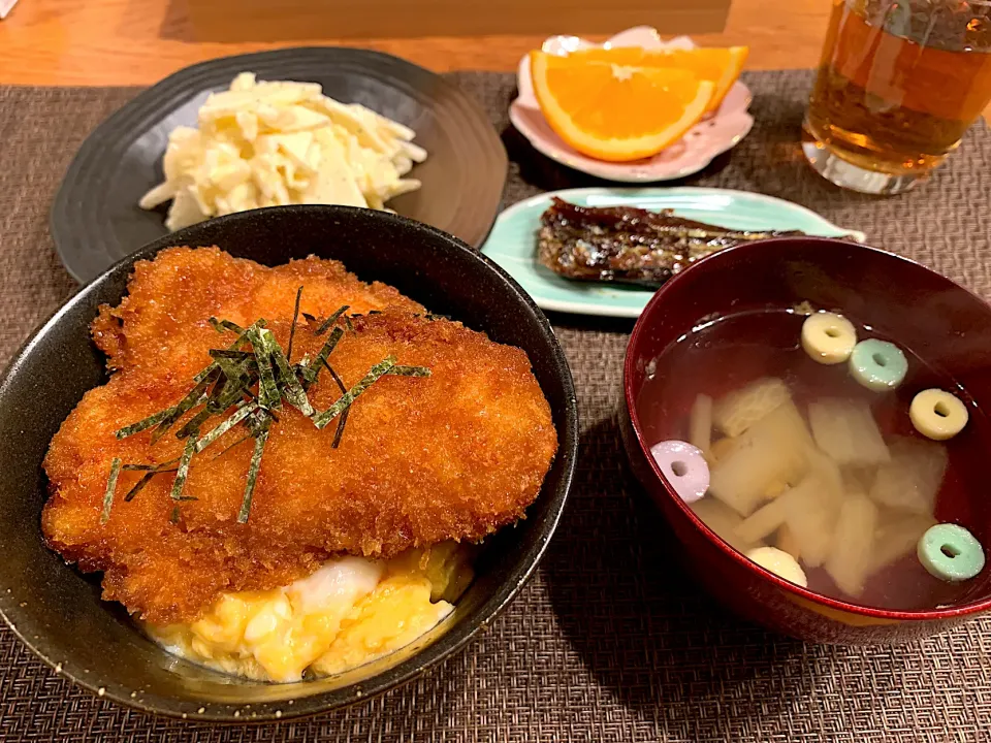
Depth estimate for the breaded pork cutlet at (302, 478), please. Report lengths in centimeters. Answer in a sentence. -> The estimated depth of the breaded pork cutlet at (302, 478) from the camera is 27.3 cm.
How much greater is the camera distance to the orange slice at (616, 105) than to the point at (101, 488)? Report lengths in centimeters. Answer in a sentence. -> The orange slice at (616, 105) sits deeper in the scene than the point at (101, 488), by 14.5 cm.
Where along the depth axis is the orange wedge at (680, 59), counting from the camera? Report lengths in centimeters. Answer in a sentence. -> Relative to the camera, the orange wedge at (680, 59) sits at a depth of 43.8 cm.
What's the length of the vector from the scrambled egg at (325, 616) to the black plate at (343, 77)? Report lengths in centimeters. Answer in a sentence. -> The vector from the scrambled egg at (325, 616) to the black plate at (343, 77) has a length of 24.9 cm.
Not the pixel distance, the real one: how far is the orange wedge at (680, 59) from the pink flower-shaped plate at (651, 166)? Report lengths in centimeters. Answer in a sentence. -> The pink flower-shaped plate at (651, 166) lies at a distance from the orange wedge at (680, 59) of about 5.9 cm.
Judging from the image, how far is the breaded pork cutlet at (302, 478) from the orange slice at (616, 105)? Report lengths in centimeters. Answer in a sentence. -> As the crow flies, the breaded pork cutlet at (302, 478) to the orange slice at (616, 105) is 22.6 cm.
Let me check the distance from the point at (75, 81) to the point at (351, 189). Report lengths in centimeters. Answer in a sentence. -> Measured in 3D, the distance from the point at (75, 81) to the point at (351, 189) is 16.7 cm.
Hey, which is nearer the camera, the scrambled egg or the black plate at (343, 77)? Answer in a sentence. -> Between the scrambled egg and the black plate at (343, 77), the one that comes first in depth is the scrambled egg.
